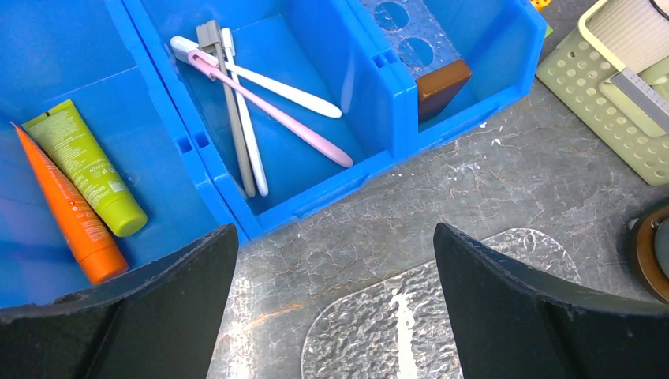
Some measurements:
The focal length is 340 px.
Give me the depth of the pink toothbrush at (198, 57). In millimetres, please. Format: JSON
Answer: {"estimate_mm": 327}
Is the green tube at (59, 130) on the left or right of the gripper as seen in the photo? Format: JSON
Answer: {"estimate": "left"}
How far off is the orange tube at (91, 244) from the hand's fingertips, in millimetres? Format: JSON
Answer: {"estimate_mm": 236}
